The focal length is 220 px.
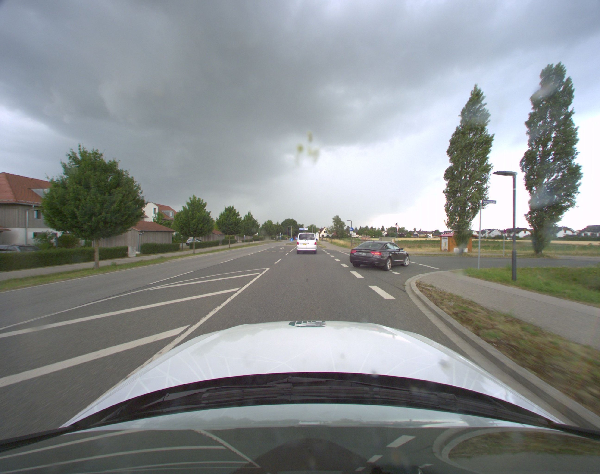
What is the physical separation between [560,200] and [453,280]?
2013 centimetres

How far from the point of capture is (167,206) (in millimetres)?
63358

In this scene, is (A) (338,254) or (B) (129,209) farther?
(A) (338,254)

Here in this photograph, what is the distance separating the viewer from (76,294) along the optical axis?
20.9 ft

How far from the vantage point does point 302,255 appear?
1862cm

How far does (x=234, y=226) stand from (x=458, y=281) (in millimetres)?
33711

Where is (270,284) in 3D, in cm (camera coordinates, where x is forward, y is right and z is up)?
(713, -107, -154)

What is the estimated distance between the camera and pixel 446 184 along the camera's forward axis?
22174 mm

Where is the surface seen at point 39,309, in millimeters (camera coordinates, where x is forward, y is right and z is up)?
(4980, -5871, -1618)

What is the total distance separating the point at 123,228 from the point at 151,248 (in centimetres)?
1506

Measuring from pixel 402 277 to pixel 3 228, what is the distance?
42.7m

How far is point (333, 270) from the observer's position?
10.2 m

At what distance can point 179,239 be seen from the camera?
2231 inches

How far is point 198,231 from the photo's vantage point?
83.1ft

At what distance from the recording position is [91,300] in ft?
18.4

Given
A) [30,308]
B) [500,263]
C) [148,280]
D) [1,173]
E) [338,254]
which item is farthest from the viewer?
[1,173]

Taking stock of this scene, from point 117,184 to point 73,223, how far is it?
11.4 ft

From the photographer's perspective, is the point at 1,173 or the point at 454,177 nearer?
the point at 454,177

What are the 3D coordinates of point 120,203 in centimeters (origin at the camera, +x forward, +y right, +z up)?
(1379, -1130, 193)

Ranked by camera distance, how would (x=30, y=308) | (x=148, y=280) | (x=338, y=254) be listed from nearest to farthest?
1. (x=30, y=308)
2. (x=148, y=280)
3. (x=338, y=254)

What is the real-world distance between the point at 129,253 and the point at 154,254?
10.5ft

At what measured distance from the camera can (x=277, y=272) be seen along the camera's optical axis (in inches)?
385
